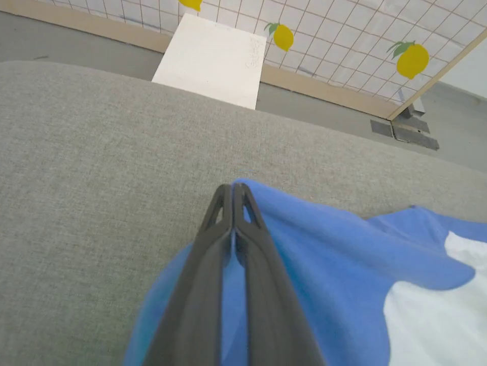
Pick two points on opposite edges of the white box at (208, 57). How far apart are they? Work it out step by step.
Physical size ~ 22.2 cm
Edge pixels: (167, 46), (260, 72)
Size in pixels = sqrt((260 - 167)**2 + (72 - 46)**2) = 97 px
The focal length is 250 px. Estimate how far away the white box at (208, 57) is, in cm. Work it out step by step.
Distance = focal length * physical size / size in pixels = 250 * 22.2 / 97 = 57.2 cm
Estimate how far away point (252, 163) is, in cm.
20.3
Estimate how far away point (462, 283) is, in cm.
18.3
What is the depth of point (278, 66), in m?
0.710
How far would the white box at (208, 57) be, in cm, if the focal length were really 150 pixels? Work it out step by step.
Distance = focal length * physical size / size in pixels = 150 * 22.2 / 97 = 34.3 cm
